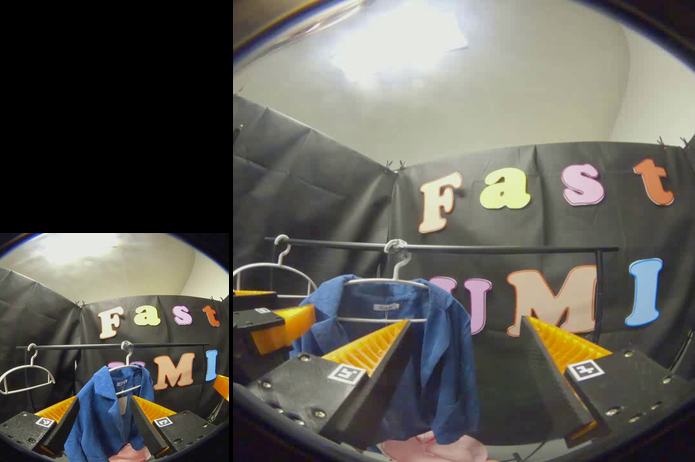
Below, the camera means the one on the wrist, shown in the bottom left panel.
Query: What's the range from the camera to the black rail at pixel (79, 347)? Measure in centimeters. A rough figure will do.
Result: 30cm
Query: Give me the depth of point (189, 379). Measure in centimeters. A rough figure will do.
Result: 58cm
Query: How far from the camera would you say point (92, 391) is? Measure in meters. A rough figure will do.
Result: 0.20m
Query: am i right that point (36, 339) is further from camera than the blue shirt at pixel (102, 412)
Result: yes
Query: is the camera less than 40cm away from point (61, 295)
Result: no
